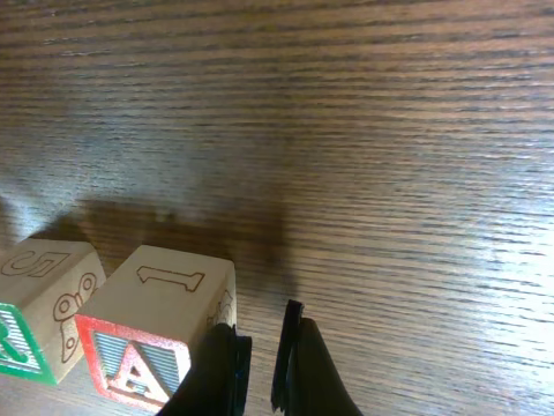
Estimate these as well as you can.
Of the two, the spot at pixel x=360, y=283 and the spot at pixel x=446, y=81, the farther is the spot at pixel x=360, y=283.
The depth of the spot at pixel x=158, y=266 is 9.8 centimeters.
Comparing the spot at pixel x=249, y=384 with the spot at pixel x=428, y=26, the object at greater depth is the spot at pixel x=249, y=384.
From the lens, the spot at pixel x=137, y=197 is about 10.2 centimeters away.
